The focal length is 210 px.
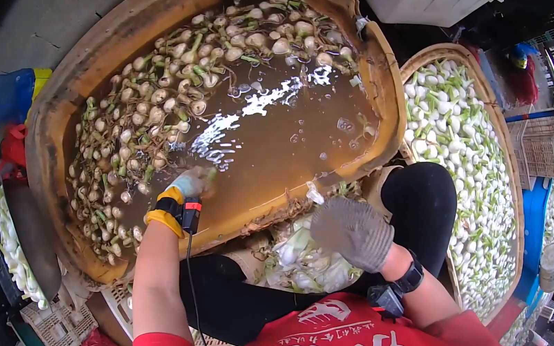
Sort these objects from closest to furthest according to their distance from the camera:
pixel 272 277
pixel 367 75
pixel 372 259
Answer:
pixel 372 259 → pixel 367 75 → pixel 272 277

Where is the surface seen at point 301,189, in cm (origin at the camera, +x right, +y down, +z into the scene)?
(5.9, 3.9, 52.2)

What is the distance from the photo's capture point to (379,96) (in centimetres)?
48.9

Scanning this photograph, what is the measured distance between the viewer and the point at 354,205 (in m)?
0.263

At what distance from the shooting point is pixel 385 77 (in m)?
0.453

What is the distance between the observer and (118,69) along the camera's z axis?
0.522 metres

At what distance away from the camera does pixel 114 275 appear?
1.681 ft

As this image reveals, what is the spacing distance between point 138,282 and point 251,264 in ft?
1.174

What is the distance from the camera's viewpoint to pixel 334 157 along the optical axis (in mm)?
534

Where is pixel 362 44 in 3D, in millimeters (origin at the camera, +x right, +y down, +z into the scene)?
(233, -360, 478)

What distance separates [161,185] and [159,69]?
0.361 meters

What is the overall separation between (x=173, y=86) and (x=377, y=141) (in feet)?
1.966

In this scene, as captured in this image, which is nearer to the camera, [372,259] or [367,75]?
[372,259]

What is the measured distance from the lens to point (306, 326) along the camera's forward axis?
0.771ft

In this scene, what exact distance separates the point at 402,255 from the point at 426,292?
8.7 centimetres

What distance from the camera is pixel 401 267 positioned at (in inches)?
8.99

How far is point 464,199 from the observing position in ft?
1.788

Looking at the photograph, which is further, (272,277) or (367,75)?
(272,277)

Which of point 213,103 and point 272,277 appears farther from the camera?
point 272,277

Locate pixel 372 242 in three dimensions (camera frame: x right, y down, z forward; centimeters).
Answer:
(11.5, 8.3, 23.0)

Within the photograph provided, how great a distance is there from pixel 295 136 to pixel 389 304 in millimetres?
427

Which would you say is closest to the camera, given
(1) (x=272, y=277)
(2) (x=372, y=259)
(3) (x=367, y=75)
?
(2) (x=372, y=259)

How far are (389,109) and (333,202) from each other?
361mm
